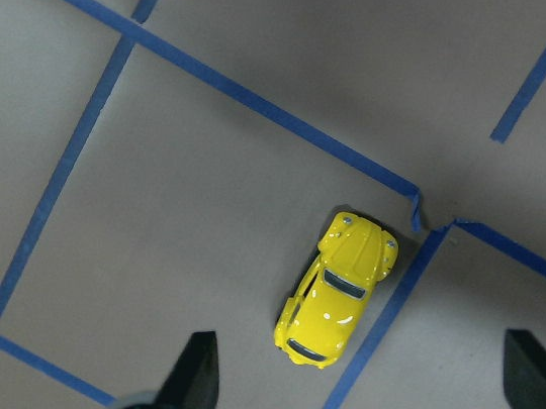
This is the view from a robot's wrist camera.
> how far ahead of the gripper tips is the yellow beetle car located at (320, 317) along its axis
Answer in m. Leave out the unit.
0.126
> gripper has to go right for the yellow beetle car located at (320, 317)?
no
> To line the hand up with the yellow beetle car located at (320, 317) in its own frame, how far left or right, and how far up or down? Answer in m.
0.016 to the left; 0.049 down
